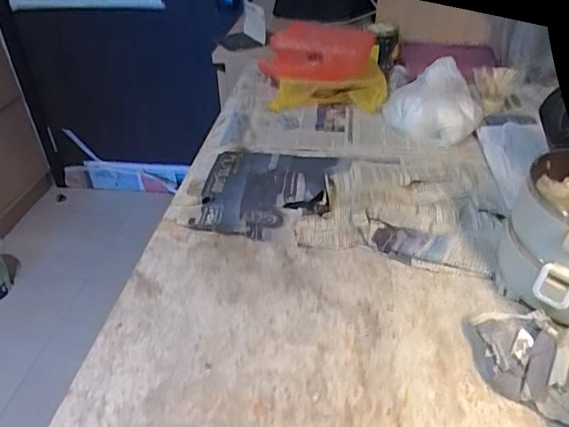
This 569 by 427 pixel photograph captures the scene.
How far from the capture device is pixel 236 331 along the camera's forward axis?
45.9 cm

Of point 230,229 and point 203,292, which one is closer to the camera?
point 203,292

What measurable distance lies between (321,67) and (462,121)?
22.5 centimetres

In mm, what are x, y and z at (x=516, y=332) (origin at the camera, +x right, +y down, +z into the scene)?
(202, 104, 429)

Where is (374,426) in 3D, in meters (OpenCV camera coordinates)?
(0.071, 0.167, 0.387)

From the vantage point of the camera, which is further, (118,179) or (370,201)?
(118,179)

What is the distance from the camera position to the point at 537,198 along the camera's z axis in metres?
0.44

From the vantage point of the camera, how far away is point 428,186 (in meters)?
0.61

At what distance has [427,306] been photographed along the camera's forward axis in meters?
0.48

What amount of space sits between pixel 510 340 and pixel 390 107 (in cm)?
41.0

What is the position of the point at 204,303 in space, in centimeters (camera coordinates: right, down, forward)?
(-8.0, 9.0, 49.3)

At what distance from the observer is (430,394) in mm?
407

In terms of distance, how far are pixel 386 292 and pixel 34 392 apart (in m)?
1.29

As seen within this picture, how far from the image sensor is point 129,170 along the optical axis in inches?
82.51

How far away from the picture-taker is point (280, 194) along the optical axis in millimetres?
619

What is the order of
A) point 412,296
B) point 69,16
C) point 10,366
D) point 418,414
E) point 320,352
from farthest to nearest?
point 69,16
point 10,366
point 412,296
point 320,352
point 418,414

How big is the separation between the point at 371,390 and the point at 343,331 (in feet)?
0.21

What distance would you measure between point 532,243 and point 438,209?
0.13 meters

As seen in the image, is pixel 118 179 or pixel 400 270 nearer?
pixel 400 270

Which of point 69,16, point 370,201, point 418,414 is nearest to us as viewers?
point 418,414

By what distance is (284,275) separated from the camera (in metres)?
0.52

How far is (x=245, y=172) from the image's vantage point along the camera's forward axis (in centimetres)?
65.3

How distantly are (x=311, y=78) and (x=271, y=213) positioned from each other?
0.28 m
